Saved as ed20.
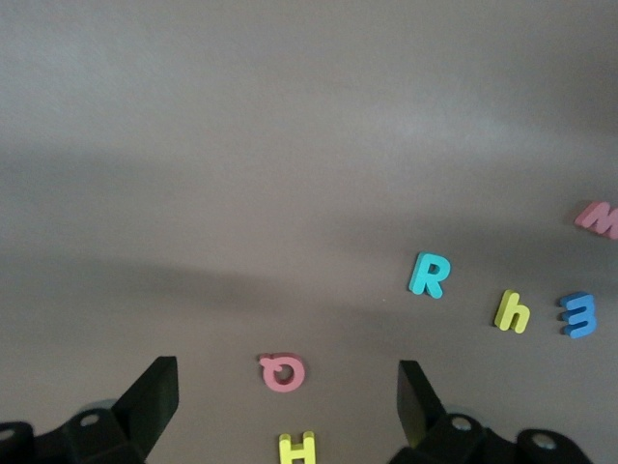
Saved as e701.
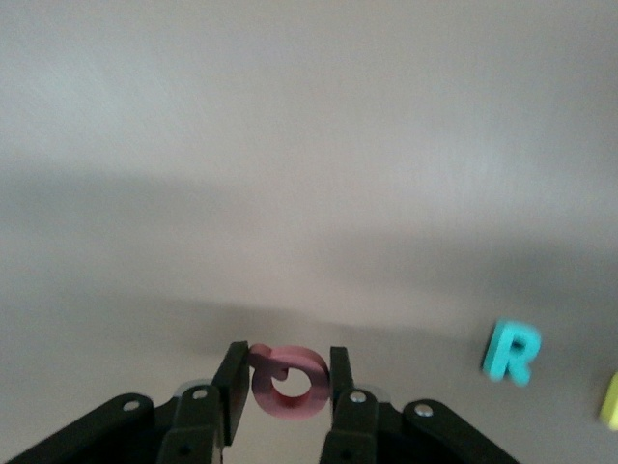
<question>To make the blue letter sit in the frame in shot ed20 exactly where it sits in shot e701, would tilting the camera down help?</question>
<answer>no</answer>
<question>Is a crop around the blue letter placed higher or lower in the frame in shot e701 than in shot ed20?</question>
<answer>lower</answer>
